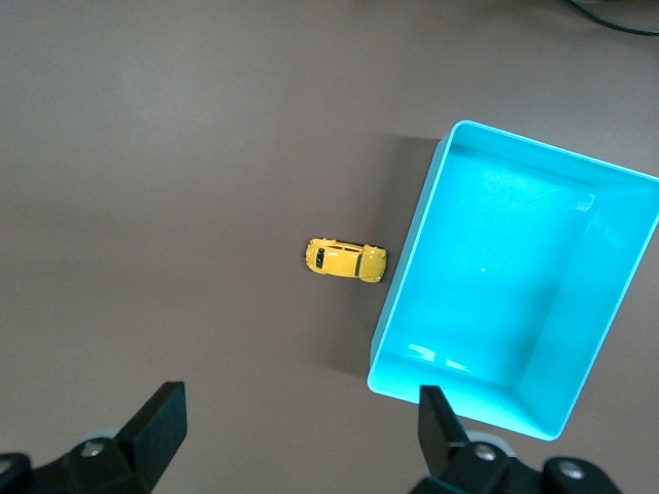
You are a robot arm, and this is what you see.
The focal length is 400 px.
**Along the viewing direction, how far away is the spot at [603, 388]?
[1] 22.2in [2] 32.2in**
1

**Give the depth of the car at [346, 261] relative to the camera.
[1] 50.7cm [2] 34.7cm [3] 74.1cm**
1

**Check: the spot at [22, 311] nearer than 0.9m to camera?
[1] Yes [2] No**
1

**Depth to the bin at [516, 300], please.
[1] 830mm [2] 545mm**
2

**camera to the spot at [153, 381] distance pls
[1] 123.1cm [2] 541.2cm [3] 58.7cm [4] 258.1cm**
3

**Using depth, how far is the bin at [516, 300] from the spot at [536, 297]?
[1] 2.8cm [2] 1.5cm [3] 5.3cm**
1

